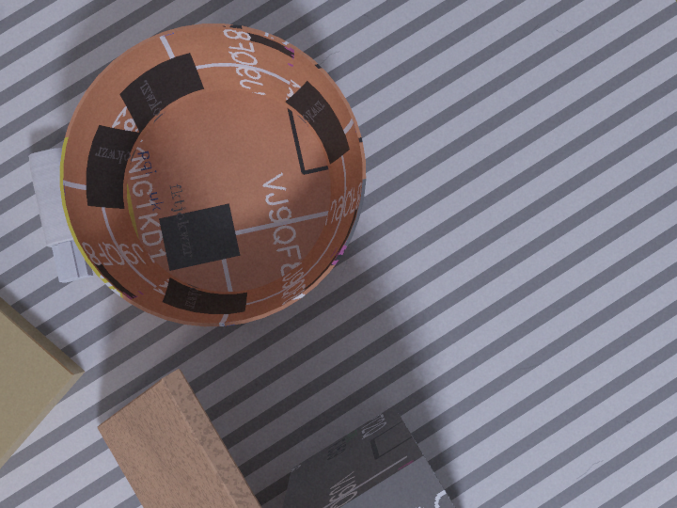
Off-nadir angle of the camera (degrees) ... 4
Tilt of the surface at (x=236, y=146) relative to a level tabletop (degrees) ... 0
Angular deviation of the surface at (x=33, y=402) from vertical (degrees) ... 90
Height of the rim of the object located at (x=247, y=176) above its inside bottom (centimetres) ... 3.9
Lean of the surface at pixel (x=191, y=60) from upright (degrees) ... 17
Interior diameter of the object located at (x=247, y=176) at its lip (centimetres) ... 10.6
